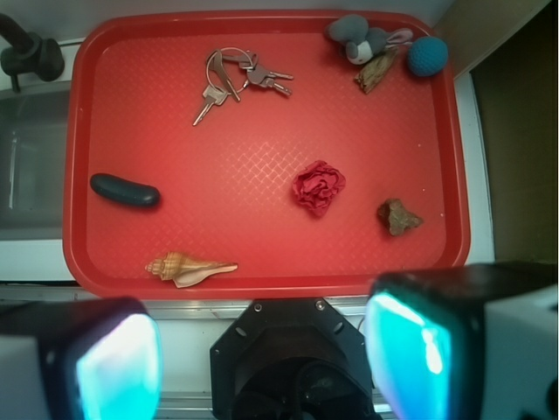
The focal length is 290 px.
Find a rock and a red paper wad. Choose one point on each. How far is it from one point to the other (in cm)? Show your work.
Rock: pixel (398, 217), depth ≈ 26.7 cm
Red paper wad: pixel (318, 188), depth ≈ 26.7 cm
Gap in the image plane ≈ 8.0 cm
Depth gap = 26.7 - 26.7 = 0.0 cm
Total distance = sqrt(gap in the image plane^2 + depth gap^2) = sqrt(8.0^2 + 0.0^2) = 8.0 cm
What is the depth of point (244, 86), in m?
0.304
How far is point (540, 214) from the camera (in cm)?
24.6
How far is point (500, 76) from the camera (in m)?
0.273
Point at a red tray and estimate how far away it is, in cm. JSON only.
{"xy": [261, 284], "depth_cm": 27.8}
